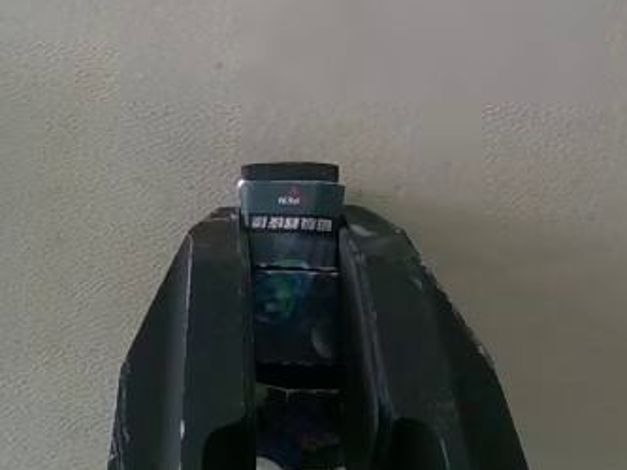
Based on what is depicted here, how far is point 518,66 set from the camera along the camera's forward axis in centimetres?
13.2

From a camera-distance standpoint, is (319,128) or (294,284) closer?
(294,284)

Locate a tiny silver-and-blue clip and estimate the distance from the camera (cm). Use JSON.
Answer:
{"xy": [289, 194], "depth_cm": 10.9}

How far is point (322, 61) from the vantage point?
5.13 inches

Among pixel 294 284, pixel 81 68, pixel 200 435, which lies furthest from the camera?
pixel 81 68

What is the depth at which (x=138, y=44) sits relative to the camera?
0.423ft

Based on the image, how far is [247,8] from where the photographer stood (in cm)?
13.1

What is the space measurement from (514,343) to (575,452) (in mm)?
19

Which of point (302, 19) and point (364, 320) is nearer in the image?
point (364, 320)

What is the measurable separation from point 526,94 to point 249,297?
68mm

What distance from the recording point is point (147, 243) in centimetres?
12.5

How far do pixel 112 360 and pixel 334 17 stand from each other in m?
0.071

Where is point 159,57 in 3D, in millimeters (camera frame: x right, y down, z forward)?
(-27, -32, 129)

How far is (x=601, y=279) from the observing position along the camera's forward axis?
0.422ft

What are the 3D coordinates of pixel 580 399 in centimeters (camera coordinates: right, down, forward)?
(4.3, 2.6, 12.6)

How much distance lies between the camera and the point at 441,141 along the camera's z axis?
0.130m

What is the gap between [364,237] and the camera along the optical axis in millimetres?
105
